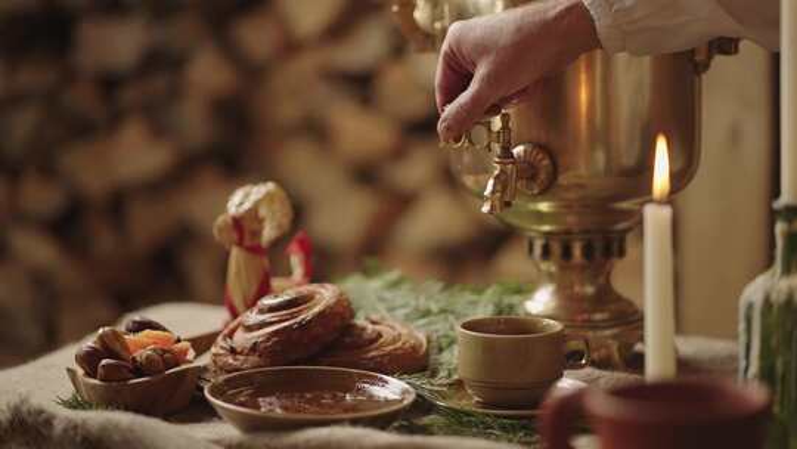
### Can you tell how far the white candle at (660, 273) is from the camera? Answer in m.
1.09

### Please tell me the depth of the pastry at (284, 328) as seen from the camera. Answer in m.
1.38

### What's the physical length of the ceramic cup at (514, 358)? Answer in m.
0.10

